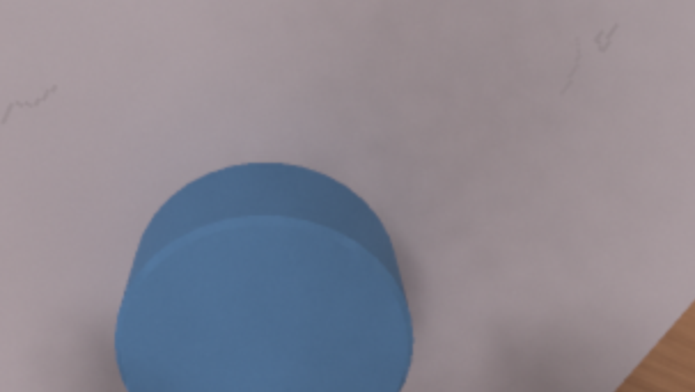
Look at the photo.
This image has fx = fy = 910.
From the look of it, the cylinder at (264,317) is 6.0 inches from the camera.
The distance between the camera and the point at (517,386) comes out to 7.5 inches.
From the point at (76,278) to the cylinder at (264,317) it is 1.8 inches.
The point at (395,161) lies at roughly 6.6 inches from the camera.
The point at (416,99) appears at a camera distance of 6.4 inches.
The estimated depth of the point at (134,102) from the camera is 6.3 inches.
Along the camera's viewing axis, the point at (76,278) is 6.8 inches out.
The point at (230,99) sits 6.3 inches from the camera.
